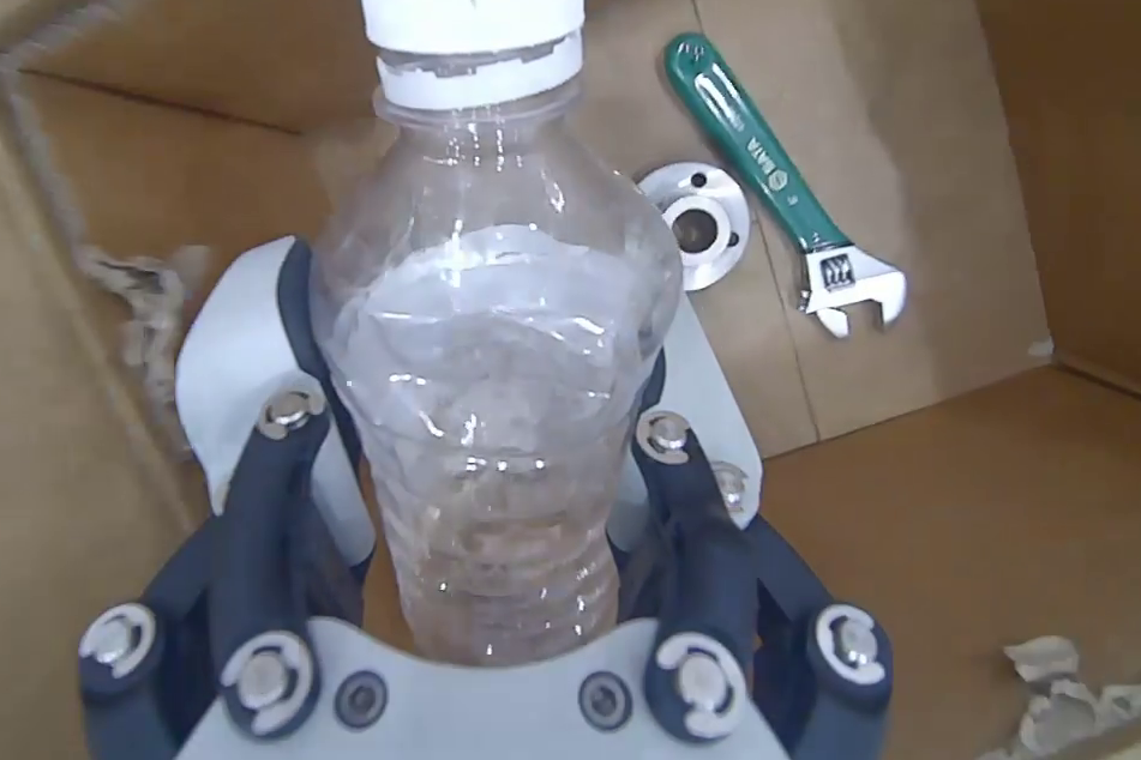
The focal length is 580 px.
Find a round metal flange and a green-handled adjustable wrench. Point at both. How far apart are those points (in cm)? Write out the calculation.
Round metal flange: pixel (698, 199), depth: about 24.9 cm
Green-handled adjustable wrench: pixel (842, 275), depth: about 25.2 cm
Gap across the image: about 7.4 cm
Depth gap = 25.2 - 24.9 = 0.3 cm
Straight-line distance = sqrt(gap across the image^2 + depth gap^2) = sqrt(7.4^2 + 0.3^2) = 7.4 cm
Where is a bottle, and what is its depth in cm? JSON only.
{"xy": [496, 288], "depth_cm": 9.0}
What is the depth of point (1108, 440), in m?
0.200
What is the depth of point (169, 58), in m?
0.148
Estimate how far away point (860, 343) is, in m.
0.263
